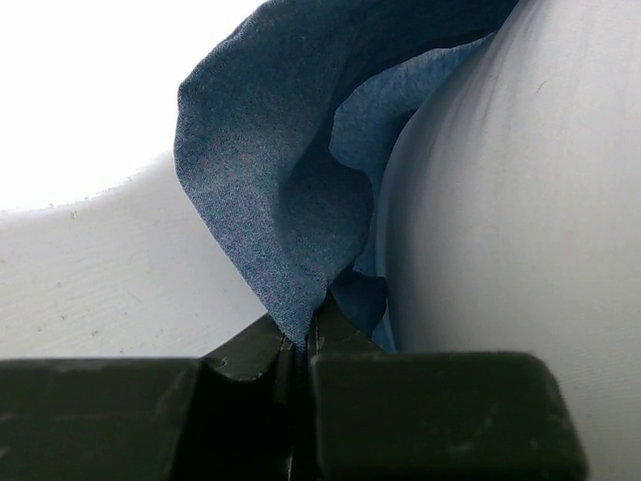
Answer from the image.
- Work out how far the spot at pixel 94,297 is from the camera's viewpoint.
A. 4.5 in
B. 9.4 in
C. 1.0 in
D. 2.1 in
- B
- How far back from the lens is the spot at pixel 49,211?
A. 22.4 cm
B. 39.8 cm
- A
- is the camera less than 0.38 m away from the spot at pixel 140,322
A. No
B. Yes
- B
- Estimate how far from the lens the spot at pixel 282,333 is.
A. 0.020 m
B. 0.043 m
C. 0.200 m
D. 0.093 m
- D
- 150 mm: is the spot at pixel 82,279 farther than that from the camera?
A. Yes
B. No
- A
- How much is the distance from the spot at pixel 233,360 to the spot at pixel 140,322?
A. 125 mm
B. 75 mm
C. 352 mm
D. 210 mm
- D
